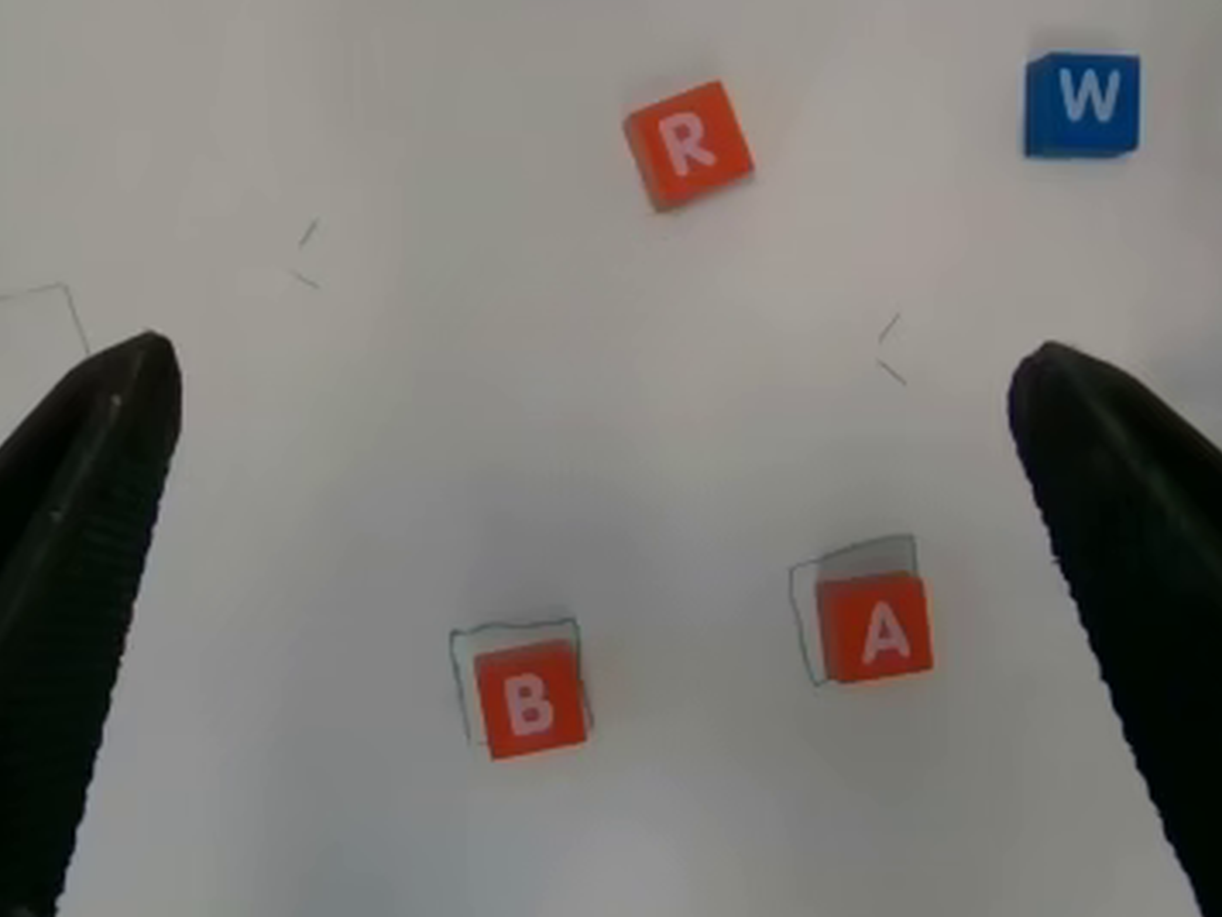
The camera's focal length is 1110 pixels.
Question: What's the grasp width for the orange block at (684, 132) (cm)?
Answer: 3.1 cm

Question: Depth estimate for the orange block at (684, 132), please. I need it in cm.
Answer: 33.0 cm

